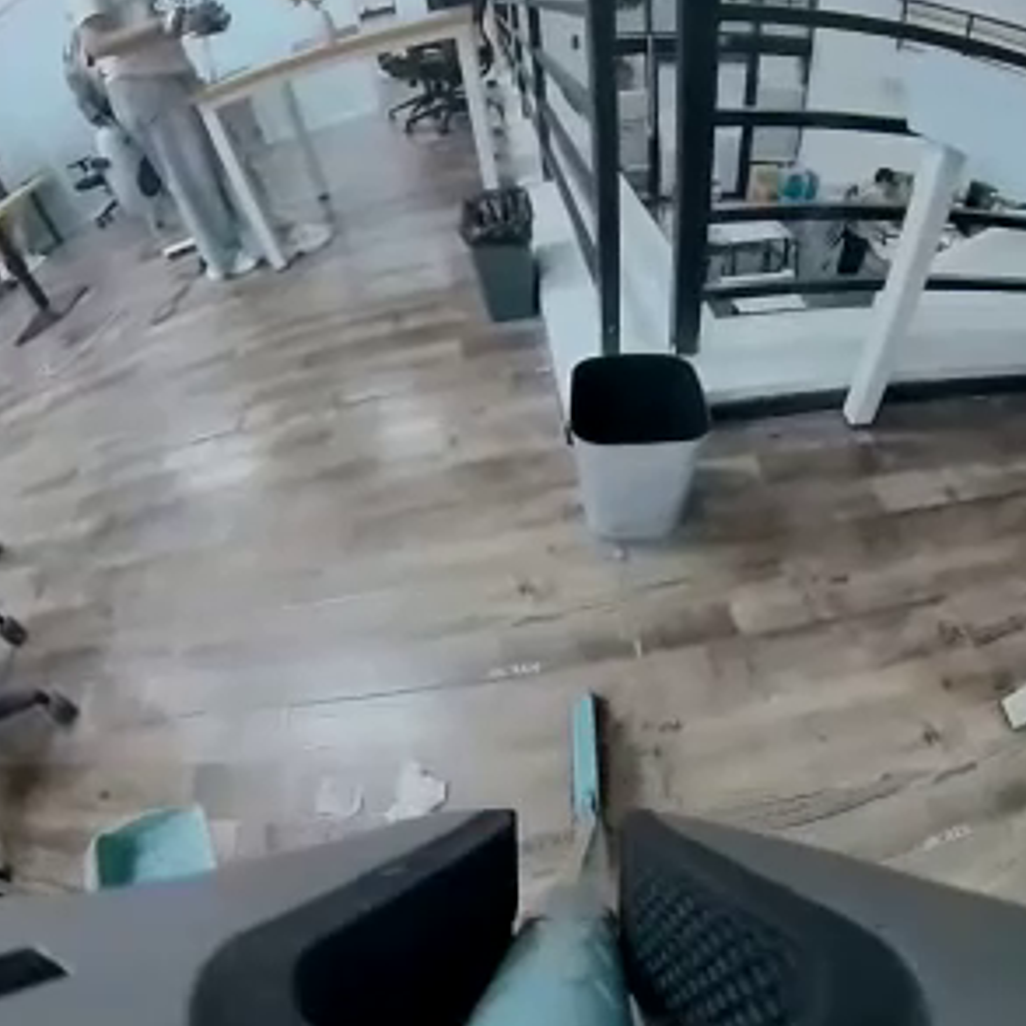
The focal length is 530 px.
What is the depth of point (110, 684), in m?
0.890
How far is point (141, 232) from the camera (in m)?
2.757
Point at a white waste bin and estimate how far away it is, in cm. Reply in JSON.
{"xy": [639, 407], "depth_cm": 94.7}
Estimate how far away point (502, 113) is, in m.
2.518
